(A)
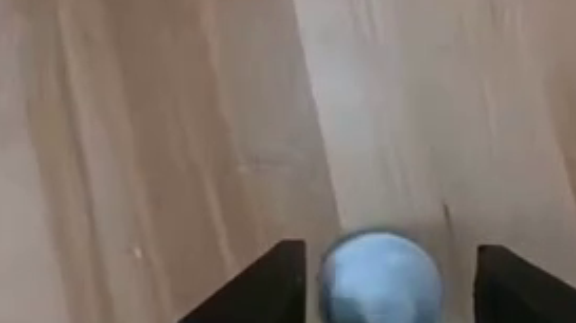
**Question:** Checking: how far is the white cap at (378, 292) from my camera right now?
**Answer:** about 0.100 meters

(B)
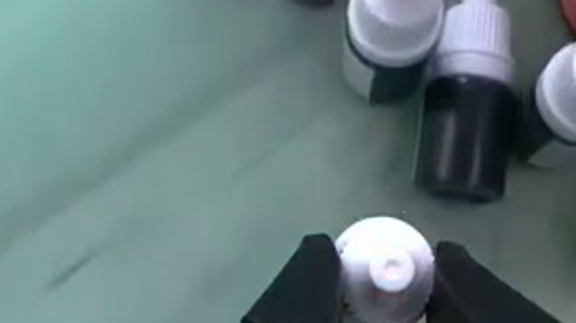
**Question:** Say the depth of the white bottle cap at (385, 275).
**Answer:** about 0.096 meters

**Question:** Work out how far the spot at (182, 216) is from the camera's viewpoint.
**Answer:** about 0.154 meters

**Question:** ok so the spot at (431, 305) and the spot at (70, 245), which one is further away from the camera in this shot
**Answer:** the spot at (70, 245)

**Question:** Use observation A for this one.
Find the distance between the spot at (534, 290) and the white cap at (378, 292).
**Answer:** about 0.024 meters

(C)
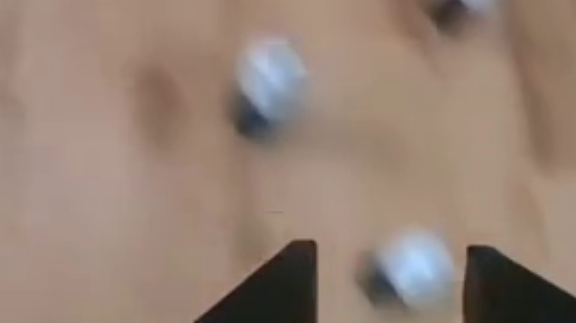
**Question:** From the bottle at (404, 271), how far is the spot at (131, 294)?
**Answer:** about 0.087 meters

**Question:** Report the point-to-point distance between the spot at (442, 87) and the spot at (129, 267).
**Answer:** about 0.146 meters

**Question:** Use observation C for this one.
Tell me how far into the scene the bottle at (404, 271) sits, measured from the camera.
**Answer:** about 0.214 meters

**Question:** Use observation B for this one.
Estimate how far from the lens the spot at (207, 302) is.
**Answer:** about 0.149 meters

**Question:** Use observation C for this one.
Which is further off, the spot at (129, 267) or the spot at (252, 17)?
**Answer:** the spot at (252, 17)

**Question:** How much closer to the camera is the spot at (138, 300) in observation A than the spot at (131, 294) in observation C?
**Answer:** 0.095 meters

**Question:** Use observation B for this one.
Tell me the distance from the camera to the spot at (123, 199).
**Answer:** about 0.155 meters

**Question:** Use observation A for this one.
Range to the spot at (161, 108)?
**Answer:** about 0.132 meters

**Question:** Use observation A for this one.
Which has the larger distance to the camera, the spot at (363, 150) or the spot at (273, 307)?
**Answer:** the spot at (363, 150)

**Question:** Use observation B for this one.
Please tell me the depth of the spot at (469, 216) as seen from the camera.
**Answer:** about 0.149 meters

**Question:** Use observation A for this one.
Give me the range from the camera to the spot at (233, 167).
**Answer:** about 0.130 meters

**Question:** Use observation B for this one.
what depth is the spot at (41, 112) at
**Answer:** about 0.161 meters

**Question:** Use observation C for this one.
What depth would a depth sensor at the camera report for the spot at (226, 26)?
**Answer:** about 0.267 meters

